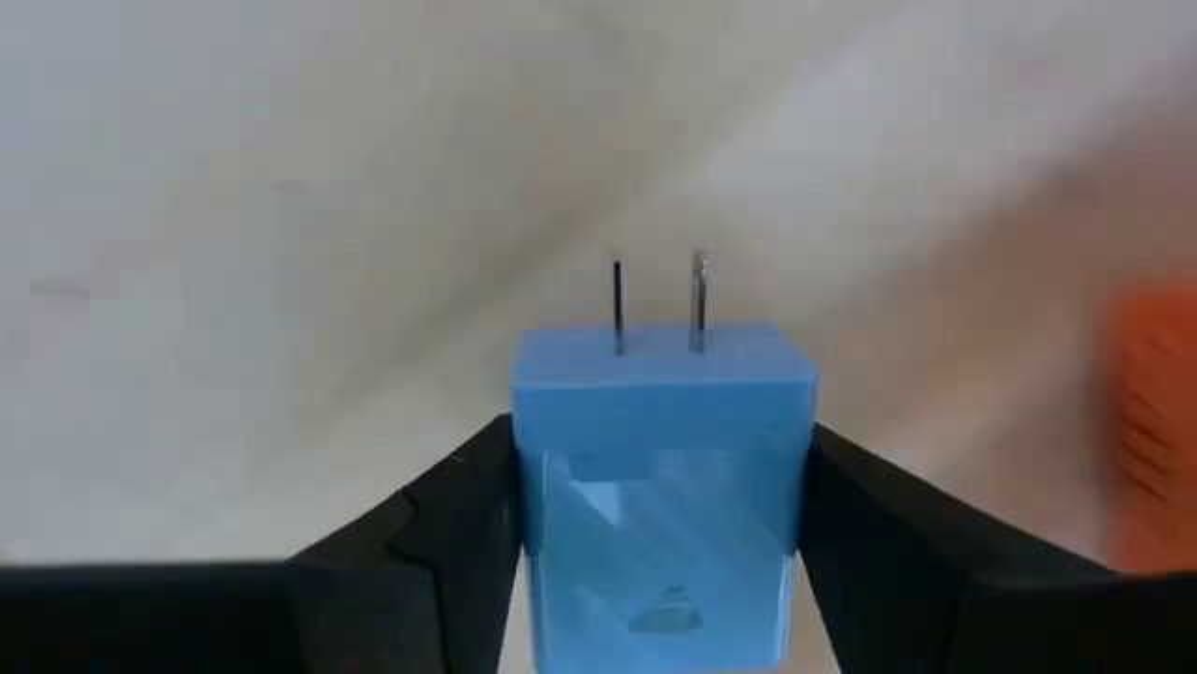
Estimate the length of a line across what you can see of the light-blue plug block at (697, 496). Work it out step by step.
True span ≈ 4.2 cm
Edge pixels: (522, 496), (799, 496)
Span in pixels = 799 − 522 = 277 px
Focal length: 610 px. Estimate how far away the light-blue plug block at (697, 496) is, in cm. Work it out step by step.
Distance from the camera = focal length × true span ÷ span in pixels = 610 × 4.2 ÷ 277 = 9.2 cm
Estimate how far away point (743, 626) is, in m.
0.098
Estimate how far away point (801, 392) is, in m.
0.088
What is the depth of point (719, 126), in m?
0.114
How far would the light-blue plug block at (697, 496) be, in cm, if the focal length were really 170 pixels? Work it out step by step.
Distance from the camera = focal length × true span ÷ span in pixels = 170 × 4.2 ÷ 277 = 2.6 cm
